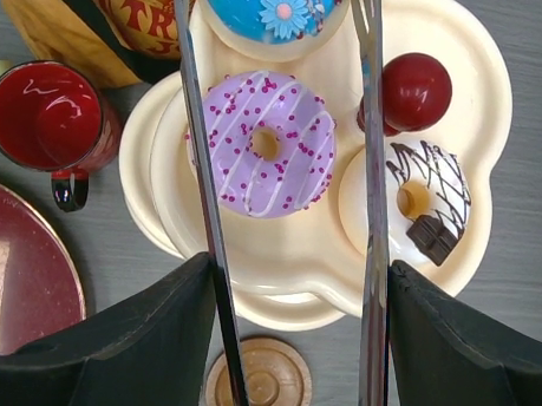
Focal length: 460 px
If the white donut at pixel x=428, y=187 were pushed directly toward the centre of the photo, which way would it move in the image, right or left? left
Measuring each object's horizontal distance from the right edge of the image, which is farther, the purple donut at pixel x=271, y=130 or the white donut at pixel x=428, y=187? the purple donut
